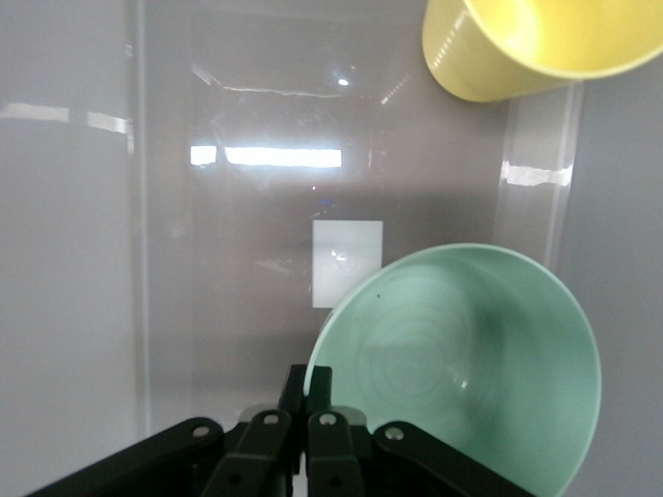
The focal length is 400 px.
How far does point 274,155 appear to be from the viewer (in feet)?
0.66

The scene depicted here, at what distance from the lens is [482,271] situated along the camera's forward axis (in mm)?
174

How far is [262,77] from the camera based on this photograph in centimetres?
19.5

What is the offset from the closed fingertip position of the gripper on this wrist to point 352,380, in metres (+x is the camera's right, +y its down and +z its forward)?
(0.019, 0.000, 0.030)

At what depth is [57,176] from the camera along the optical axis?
0.656 feet

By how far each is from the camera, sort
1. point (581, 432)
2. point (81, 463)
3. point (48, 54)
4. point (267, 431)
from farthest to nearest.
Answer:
1. point (81, 463)
2. point (48, 54)
3. point (581, 432)
4. point (267, 431)

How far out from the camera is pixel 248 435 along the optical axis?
0.359 ft

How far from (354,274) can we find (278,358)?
0.06 metres

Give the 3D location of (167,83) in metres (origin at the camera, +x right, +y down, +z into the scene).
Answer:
(-0.082, -0.083, 0.195)

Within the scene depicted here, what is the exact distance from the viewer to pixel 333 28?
0.19 metres

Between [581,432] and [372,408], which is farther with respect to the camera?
[372,408]

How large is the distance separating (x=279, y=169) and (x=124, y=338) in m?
0.12

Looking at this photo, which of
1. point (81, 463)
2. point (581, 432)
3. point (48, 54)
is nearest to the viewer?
point (581, 432)

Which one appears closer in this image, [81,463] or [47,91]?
[47,91]

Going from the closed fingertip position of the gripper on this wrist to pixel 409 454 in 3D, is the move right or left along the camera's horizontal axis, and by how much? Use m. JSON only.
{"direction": "right", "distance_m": 0.029}

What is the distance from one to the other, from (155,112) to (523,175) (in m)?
0.19

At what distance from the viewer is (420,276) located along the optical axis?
192 mm

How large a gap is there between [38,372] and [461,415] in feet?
0.73

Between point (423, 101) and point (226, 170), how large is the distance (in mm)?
103

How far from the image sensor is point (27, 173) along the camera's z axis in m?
0.20

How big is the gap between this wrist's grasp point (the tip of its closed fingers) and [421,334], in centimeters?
6.8

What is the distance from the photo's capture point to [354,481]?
0.281 feet

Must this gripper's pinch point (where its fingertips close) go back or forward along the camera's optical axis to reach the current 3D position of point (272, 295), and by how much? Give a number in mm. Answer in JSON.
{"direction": "forward", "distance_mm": 47}

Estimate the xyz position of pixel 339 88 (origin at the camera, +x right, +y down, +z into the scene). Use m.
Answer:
(0.002, -0.080, 0.196)

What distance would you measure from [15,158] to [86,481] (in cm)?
18.0

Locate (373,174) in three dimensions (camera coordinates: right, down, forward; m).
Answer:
(0.019, -0.039, 0.202)

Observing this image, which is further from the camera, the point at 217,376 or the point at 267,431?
the point at 217,376
